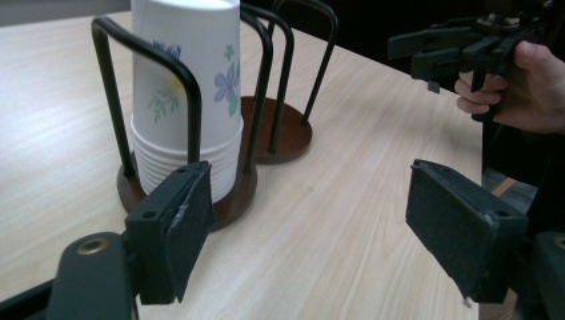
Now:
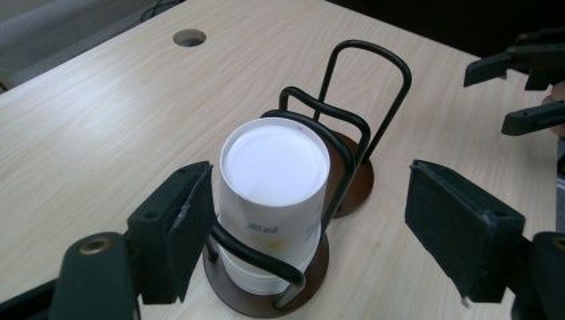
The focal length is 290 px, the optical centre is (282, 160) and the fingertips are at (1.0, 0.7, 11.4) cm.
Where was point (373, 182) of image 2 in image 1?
[311, 141]
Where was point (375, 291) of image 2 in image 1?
[302, 225]
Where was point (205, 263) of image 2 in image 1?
[119, 180]
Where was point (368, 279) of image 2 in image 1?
[296, 215]
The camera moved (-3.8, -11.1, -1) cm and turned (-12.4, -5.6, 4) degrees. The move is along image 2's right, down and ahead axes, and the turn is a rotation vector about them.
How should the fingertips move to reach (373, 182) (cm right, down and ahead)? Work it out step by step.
Match in image 1: (311, 141)
Lens distortion: small
Without the rotation = (311, 141) rotated by (12.4, 5.6, -4) degrees = (338, 72)
Disparity in y = 72 − 182 = -110 px
Pixels from centre = 72 − 160 = -88 px
Depth = (focal length × move down − pixels from centre × move ahead) ÷ disparity = (290 × (-11.1) − (-88) × (-1)) ÷ (-110) = (-3219 − 88) ÷ (-110) = -3307 ÷ (-110) = 30.1 cm
Right of the camera = (x − centre x) × depth ÷ focal length = (373 − 282) × 30.1 ÷ 290 = 9.4 cm
Down from the camera = (y − centre y) × depth ÷ focal length = (182 − 160) × 30.1 ÷ 290 = 2.3 cm
Offset = (right, down, depth) − fingertips = (9.4, 2.3, 30.1) − (1.0, 0.7, 11.4) = (8.4, 1.6, 18.7) cm
Would the fingertips close on that exact spot? no
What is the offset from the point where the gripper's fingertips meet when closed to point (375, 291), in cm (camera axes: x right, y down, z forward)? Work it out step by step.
Match in image 1: (302, 225)
Lens distortion: small
Without the rotation = (302, 225) rotated by (12.4, 5.6, -4) degrees = (332, 159)
Disparity in y = 159 − 291 = -132 px
Pixels from centre = 159 − 160 = -1 px
Depth = (focal length × move down − pixels from centre × move ahead) ÷ disparity = (290 × (-11.1) − (-1) × (-1)) ÷ (-132) = (-3219 − 1) ÷ (-132) = -3220 ÷ (-132) = 24.4 cm
Right of the camera = (x − centre x) × depth ÷ focal length = (375 − 282) × 24.4 ÷ 290 = 7.8 cm
Down from the camera = (y − centre y) × depth ÷ focal length = (291 − 160) × 24.4 ÷ 290 = 11.0 cm
Offset = (right, down, depth) − fingertips = (7.8, 11.0, 24.4) − (1.0, 0.7, 11.4) = (6.8, 10.3, 13.0) cm
Would the fingertips close on that exact spot? no
